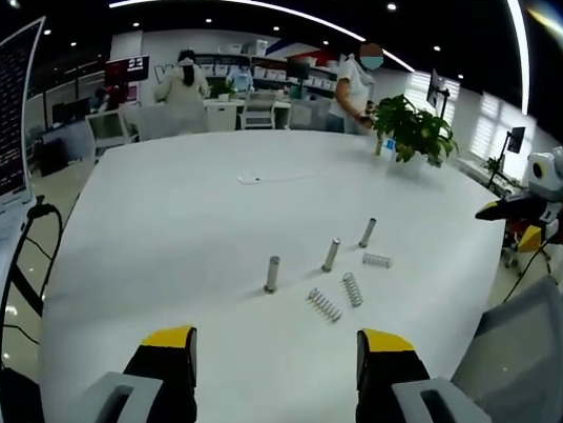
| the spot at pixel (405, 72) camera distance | 467.1 centimeters |
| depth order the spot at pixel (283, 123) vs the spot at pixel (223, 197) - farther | the spot at pixel (283, 123) |
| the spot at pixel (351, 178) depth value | 68.7 centimeters |
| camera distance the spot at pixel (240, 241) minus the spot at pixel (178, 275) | 8.1 centimeters |
